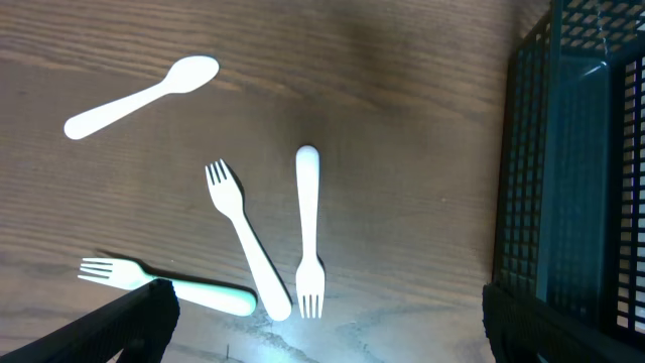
1. In the wrist camera image, what side-to-side and up-down translation aligns the tool tip with the spoon located at <194, 70>? I need it in mm. Roughly is fine.
130 millimetres left; 30 millimetres up
2. What's the left-right separation from the fingertips to the black basket located at <569, 236>? I need it in mm. Roughly is fine.
234 millimetres right
3. Compute the distance along the gripper's forward axis from the finger tips to the spoon located at <194, 70>. I need it in mm. Roughly is fine.
About 268 millimetres
4. how much further does the gripper need to advance to be level with the black basket located at <569, 236>
I need it in mm. Roughly is fine.
About 184 millimetres
